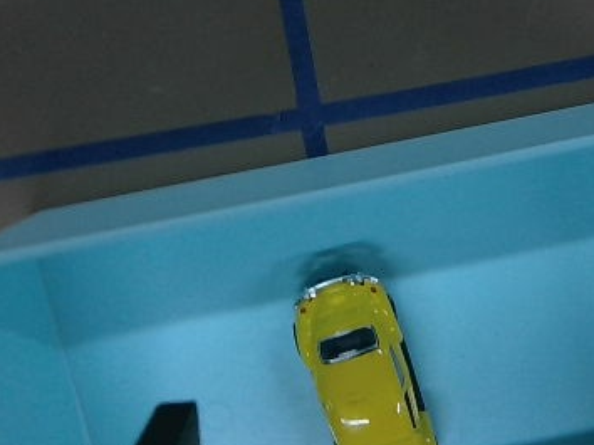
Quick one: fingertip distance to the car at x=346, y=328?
approximately 18.7 cm

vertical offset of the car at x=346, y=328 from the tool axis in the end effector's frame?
4.4 cm down

